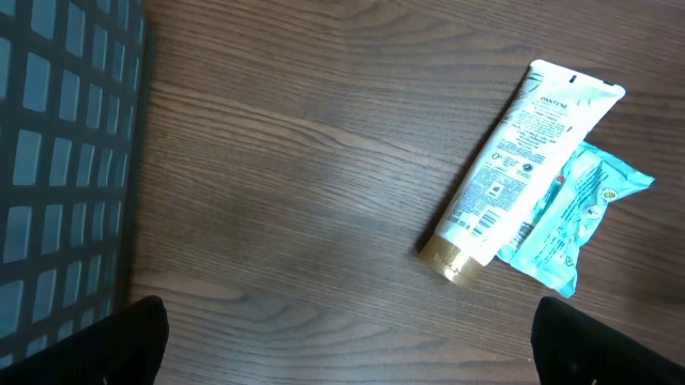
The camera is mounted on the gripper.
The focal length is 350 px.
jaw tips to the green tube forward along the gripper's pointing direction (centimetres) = not found
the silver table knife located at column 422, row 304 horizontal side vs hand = no silver table knife visible
